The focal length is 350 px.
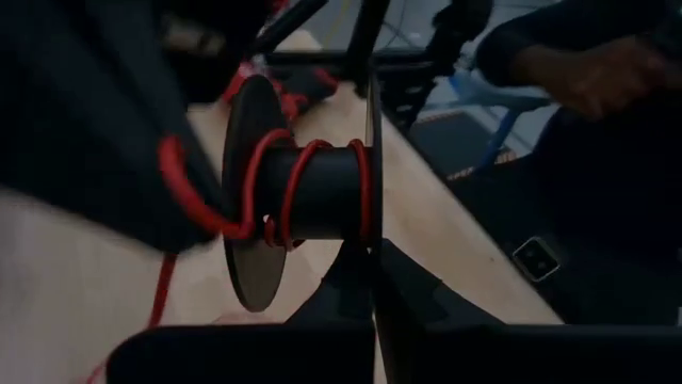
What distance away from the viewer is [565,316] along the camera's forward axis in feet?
1.317

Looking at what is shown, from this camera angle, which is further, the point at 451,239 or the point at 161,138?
the point at 451,239

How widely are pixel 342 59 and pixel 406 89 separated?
0.160m

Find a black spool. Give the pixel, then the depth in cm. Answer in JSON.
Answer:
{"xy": [309, 197], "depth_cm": 10.7}

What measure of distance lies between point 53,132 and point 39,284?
0.298m

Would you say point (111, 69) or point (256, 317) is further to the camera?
point (256, 317)

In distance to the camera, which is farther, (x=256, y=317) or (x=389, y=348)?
(x=256, y=317)

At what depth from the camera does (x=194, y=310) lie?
0.293 meters

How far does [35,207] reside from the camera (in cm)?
31.4

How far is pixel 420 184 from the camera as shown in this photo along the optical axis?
49.1 cm

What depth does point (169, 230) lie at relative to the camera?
6.7 cm

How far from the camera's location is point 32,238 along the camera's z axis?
0.968 feet

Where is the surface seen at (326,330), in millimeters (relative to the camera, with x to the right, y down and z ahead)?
(-2, 14, 36)

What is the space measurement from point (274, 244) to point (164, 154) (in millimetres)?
58

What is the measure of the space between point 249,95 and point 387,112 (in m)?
0.510

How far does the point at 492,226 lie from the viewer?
1.535 feet

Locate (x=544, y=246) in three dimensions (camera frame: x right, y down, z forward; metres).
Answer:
(0.242, 0.063, 0.413)

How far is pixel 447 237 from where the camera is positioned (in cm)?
43.5
